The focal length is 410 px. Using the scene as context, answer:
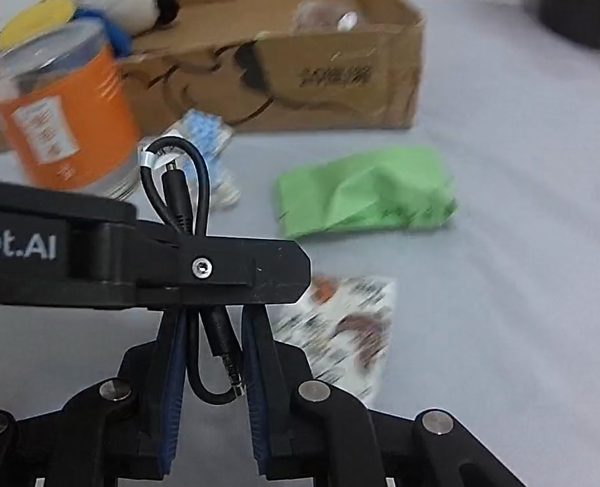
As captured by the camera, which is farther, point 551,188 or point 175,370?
point 551,188

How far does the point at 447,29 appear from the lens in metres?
0.40

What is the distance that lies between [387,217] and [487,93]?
0.617 feet

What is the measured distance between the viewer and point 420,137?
0.27 meters

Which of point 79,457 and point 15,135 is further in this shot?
point 15,135

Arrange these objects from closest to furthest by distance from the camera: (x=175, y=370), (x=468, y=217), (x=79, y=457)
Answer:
(x=79, y=457), (x=175, y=370), (x=468, y=217)

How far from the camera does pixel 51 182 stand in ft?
0.68

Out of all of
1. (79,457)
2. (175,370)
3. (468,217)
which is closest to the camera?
(79,457)

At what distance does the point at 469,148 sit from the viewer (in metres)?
0.26

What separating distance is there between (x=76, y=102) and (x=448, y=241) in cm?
21.2

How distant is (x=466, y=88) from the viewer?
314mm

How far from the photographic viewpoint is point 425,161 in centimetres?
21.4

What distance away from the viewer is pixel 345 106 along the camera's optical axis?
0.26m

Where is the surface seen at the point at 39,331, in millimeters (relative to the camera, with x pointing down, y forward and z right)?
(50, 180, -133)

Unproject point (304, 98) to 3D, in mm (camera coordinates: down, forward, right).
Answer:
(-95, 260, 5)

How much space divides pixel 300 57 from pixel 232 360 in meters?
0.19

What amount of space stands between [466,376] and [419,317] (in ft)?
0.12

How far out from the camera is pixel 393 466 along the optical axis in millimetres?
74

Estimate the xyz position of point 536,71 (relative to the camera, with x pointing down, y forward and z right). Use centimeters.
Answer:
(-16.1, 33.9, 24.9)

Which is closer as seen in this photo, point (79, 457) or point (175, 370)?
point (79, 457)

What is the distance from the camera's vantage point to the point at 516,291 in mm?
191

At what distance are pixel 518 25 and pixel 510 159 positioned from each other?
313 millimetres

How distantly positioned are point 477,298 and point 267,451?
5.97 inches
